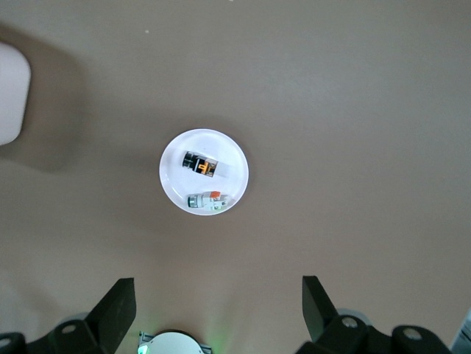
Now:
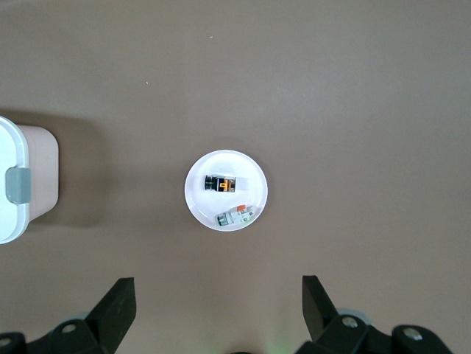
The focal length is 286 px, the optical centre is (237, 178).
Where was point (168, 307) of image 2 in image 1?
[115, 272]
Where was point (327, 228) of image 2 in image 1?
[296, 237]
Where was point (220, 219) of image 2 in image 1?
[190, 200]
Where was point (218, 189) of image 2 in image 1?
[196, 169]
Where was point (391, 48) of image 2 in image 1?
[418, 71]
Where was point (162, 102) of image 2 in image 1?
[158, 58]
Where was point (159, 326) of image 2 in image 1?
[102, 288]
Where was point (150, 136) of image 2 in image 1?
[137, 93]
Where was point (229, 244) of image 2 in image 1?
[194, 227]
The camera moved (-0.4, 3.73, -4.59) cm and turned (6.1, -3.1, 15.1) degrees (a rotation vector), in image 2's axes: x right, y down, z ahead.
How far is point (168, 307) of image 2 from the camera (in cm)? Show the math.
In image 1: (115, 272)
Lens distortion: small
With the camera's turn undone = (115, 272) rotated by (-6.1, 3.1, -15.1) degrees = (161, 332)
Shift in y = 332 - 307 = 25 px
Pixels from centre = 332 - 178 = 154 px
Depth = (focal length * move down - pixels from centre * move ahead) / shift = (286 * 3.73 - 154 * (-4.59)) / 25 = (1066.78 - (-706.86)) / 25 = 1773.64 / 25 = 70.9 cm
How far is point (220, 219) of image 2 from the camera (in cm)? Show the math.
In image 1: (190, 200)
Lens distortion: small
With the camera's turn undone = (190, 200) rotated by (-6.1, 3.1, -15.1) degrees = (216, 240)
Shift in y = 240 - 219 = 21 px
Pixels from centre = 240 - 178 = 62 px
Depth = (focal length * move down - pixels from centre * move ahead) / shift = (286 * 3.73 - 62 * (-4.59)) / 21 = (1066.78 - (-284.58)) / 21 = 1351.36 / 21 = 64.4 cm
